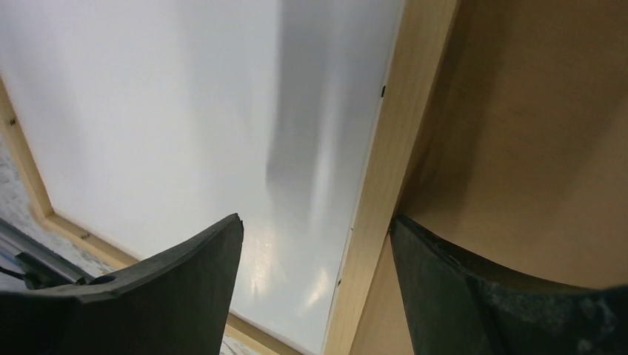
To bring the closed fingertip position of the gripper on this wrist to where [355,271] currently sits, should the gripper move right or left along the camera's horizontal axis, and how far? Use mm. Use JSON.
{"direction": "right", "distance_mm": 21}

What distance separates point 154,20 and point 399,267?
17.2cm

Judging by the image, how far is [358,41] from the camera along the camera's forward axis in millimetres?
124

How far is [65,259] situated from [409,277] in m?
0.463

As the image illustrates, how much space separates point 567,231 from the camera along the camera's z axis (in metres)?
0.119

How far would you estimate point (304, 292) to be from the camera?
20.9 cm

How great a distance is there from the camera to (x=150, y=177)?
0.754 feet

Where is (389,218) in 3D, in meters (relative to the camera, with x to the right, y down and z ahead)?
(0.032, 0.016, 0.140)

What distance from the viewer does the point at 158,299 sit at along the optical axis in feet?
0.238

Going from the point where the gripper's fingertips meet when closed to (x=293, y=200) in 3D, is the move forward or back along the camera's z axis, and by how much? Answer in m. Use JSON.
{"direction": "forward", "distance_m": 0.028}

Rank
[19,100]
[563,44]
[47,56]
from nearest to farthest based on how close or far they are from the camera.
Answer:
[563,44] → [47,56] → [19,100]

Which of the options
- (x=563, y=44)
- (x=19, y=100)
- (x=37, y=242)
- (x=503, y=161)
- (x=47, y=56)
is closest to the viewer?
(x=563, y=44)

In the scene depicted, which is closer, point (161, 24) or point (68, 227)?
point (161, 24)

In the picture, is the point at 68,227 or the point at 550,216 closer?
the point at 550,216

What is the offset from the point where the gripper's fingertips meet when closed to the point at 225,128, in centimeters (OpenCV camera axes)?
(-5.0, -4.7, 2.7)

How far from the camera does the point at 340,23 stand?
0.407 ft

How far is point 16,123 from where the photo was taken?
0.937 ft

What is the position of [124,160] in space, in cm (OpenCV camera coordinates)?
(-14.3, -1.6, 23.5)

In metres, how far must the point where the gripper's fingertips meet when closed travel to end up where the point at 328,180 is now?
0.023

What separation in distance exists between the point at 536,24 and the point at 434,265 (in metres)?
0.080

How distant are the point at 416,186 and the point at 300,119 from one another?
0.061 m

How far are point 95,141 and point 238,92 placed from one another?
0.154m

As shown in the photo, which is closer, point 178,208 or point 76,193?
point 178,208

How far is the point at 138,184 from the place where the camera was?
0.240 m

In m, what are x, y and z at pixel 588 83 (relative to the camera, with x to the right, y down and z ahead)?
(0.083, -0.030, 0.097)

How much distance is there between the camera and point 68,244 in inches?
14.58

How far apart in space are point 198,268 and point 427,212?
0.096 meters
